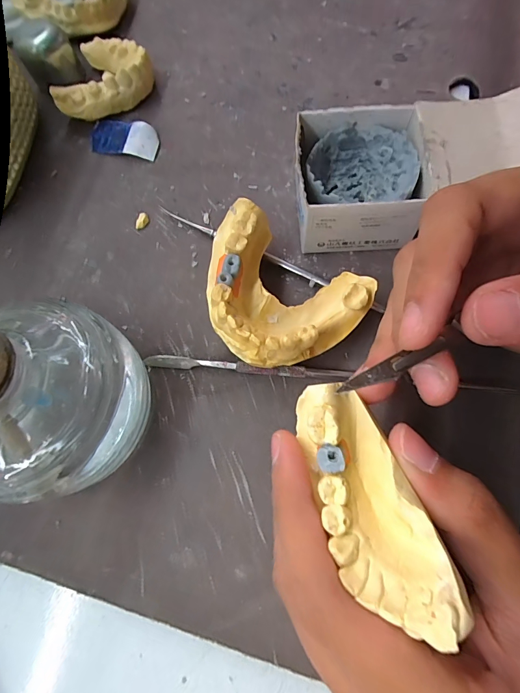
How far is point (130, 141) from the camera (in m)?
0.206
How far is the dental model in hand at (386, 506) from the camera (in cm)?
9.7
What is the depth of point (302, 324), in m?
0.139
